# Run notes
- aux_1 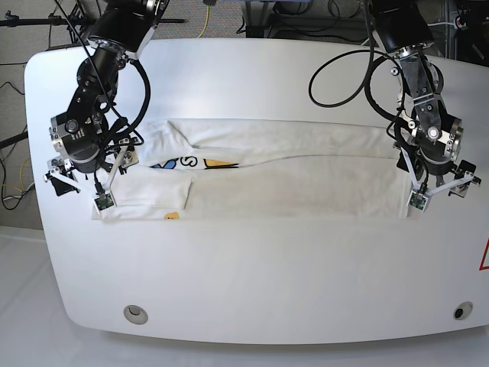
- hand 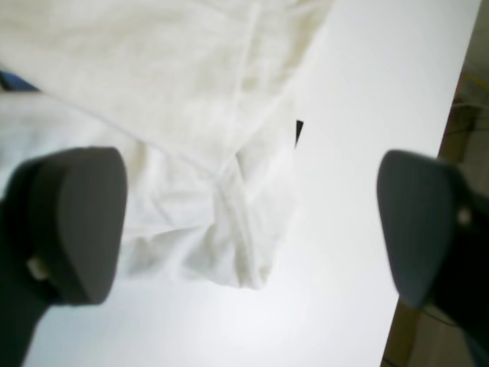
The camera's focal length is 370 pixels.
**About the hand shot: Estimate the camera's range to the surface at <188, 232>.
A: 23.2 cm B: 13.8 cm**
A: 23.2 cm

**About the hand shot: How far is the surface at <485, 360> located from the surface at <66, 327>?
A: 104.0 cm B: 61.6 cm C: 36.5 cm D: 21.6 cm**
D: 21.6 cm

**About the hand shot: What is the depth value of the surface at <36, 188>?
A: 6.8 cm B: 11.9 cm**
A: 6.8 cm

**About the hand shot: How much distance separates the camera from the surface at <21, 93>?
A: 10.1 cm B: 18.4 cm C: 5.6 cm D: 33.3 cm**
B: 18.4 cm

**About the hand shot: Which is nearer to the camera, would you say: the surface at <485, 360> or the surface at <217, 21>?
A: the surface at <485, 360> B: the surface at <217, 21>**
A: the surface at <485, 360>

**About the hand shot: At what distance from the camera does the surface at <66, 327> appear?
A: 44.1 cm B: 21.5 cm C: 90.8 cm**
B: 21.5 cm

